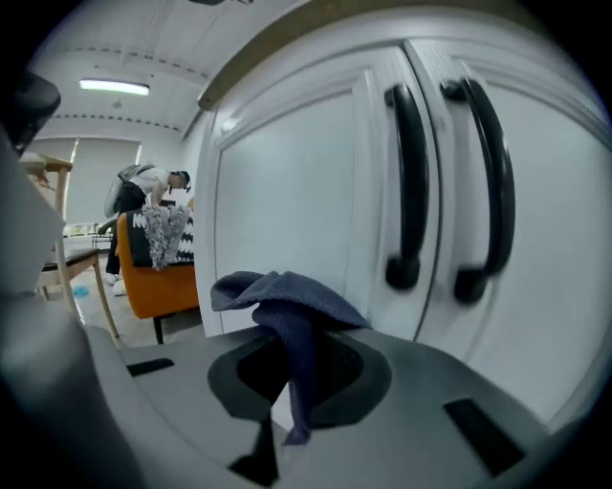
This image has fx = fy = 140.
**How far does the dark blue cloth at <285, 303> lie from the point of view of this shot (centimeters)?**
9.2 cm

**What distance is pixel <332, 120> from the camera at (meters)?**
0.083 m

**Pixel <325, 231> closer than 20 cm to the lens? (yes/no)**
yes

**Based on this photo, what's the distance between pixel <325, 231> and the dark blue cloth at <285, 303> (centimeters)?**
5.6 cm

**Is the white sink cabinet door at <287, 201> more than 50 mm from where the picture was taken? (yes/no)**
yes

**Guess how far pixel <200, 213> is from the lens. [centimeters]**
20.5 cm

